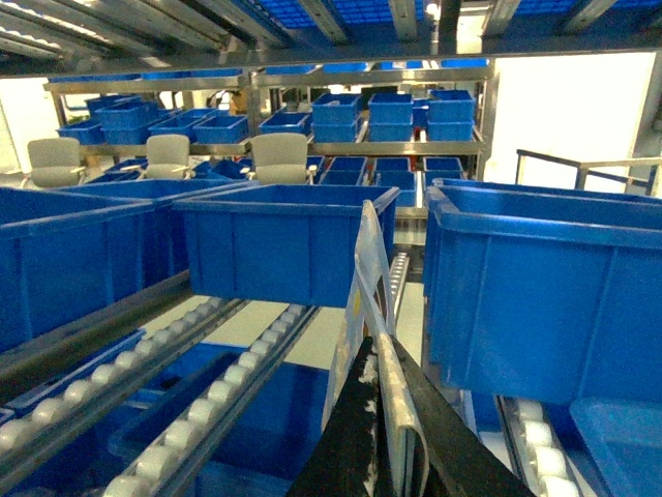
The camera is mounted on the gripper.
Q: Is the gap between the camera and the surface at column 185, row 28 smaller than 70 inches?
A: yes
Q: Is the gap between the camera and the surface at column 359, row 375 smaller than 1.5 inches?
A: no
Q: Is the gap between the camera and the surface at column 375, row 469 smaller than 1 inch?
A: no
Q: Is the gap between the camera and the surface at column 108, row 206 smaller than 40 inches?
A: yes
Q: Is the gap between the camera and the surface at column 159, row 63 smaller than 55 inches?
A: yes
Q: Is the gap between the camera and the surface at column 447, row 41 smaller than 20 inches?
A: no
